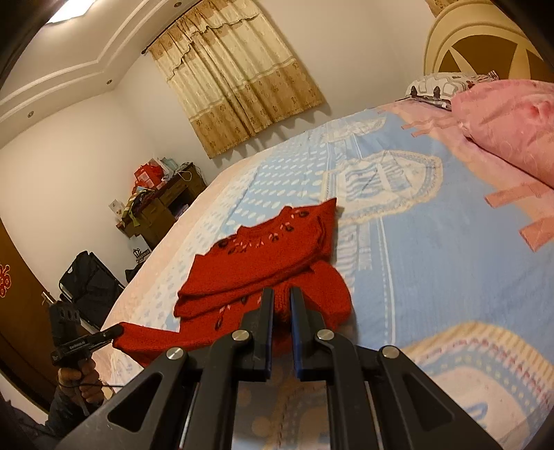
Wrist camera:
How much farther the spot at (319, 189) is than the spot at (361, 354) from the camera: 0.51 m.
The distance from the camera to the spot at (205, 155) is 2.58 m.
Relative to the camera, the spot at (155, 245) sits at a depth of 2.05 m.
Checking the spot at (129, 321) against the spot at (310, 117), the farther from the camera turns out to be the spot at (310, 117).
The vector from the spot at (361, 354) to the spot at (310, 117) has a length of 2.41 m.
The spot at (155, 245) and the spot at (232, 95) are 1.87 m apart.
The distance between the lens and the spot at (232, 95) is 1.92 m.
